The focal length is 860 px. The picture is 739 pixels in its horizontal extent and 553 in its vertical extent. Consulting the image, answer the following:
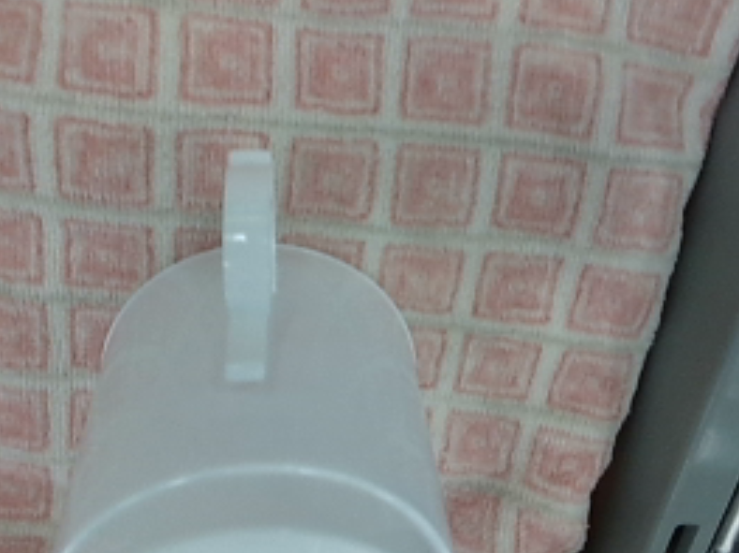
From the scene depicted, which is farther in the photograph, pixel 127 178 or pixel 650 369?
pixel 650 369

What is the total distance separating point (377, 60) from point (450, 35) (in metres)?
0.016

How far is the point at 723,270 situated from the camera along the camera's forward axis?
0.591 ft

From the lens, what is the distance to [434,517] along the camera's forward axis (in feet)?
0.446

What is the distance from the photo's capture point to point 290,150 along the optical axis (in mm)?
173

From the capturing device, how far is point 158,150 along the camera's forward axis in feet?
0.553

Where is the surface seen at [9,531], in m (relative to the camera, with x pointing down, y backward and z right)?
(0.061, -0.208, -0.086)

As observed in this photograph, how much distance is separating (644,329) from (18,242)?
0.138 m

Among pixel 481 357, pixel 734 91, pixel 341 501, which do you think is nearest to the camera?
pixel 341 501

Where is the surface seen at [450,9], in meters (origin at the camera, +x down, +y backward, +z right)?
(-0.053, -0.172, 0.016)

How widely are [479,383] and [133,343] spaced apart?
8.2cm

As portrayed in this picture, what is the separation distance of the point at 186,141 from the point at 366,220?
0.132 ft

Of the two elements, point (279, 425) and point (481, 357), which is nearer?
point (279, 425)

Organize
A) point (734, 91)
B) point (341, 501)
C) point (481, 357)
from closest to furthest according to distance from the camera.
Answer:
point (341, 501), point (734, 91), point (481, 357)

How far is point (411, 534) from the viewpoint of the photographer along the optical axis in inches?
5.04

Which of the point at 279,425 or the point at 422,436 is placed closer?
the point at 279,425

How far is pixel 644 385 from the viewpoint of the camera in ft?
0.673

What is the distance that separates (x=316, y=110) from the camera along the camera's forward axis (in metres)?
0.173

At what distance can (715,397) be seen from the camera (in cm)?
18.3

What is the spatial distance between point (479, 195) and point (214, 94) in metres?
0.058

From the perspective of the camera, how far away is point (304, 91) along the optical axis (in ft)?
0.564

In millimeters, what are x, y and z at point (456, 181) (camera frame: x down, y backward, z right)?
(-20, -181, 18)

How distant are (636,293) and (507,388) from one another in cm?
3.8
